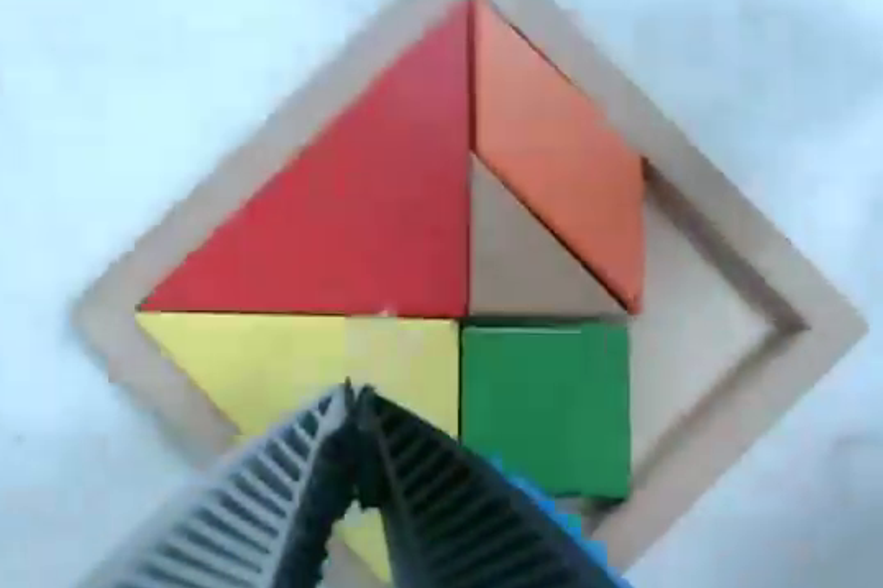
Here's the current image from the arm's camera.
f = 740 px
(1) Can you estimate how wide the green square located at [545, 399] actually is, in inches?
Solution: 1.3 inches
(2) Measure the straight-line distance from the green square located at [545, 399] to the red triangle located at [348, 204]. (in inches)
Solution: 2.2 inches
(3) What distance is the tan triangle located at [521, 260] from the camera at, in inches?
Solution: 5.9 inches
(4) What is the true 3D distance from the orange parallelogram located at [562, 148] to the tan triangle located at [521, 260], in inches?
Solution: 1.0 inches
